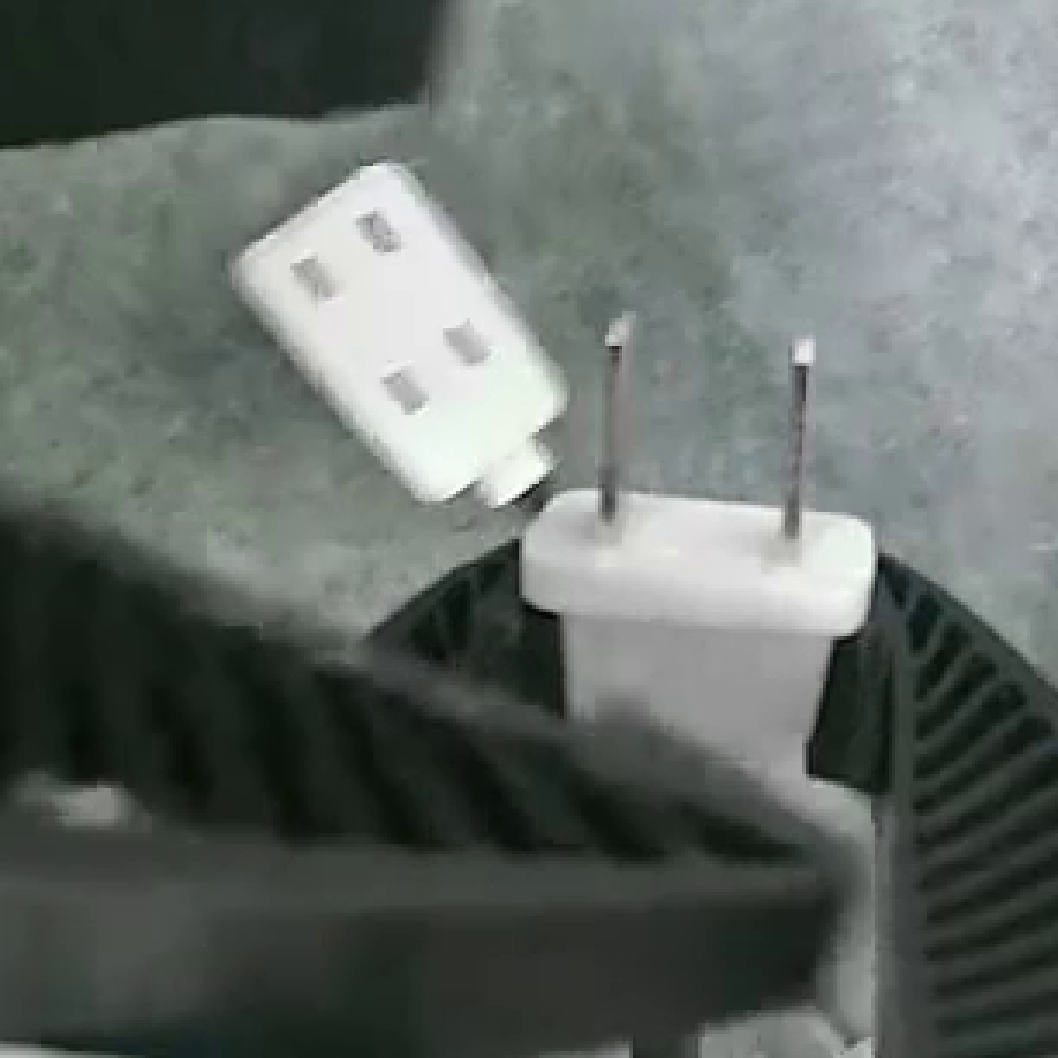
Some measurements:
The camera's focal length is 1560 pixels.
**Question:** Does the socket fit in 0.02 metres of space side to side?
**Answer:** No

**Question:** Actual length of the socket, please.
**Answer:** 0.060 metres

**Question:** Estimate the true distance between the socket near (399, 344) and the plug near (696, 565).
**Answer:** 0.136 metres

